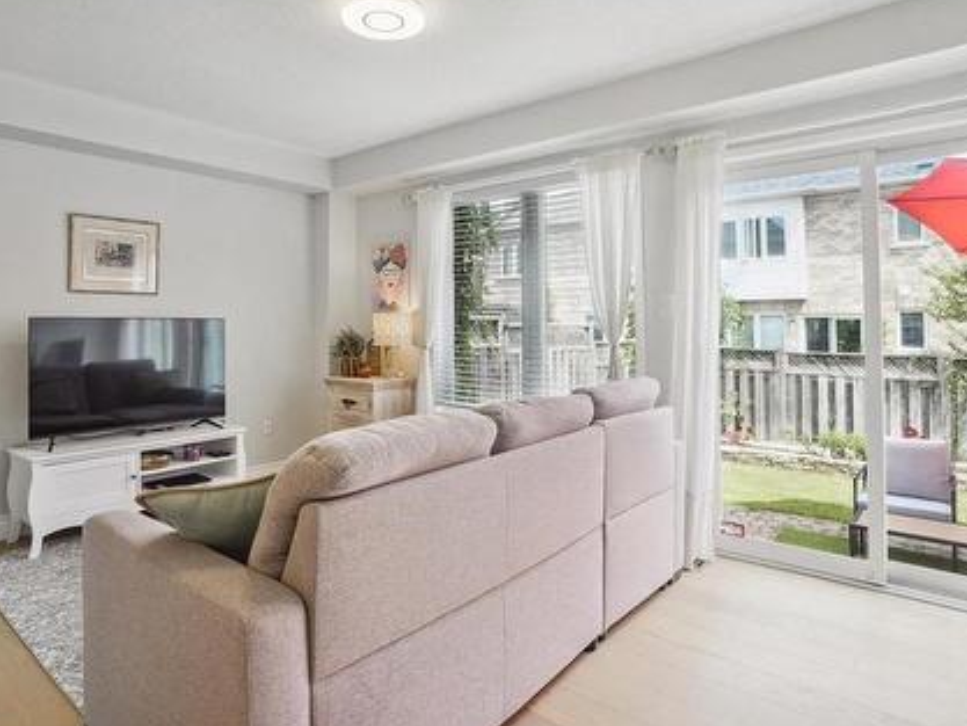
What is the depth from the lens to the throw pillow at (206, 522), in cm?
153.9
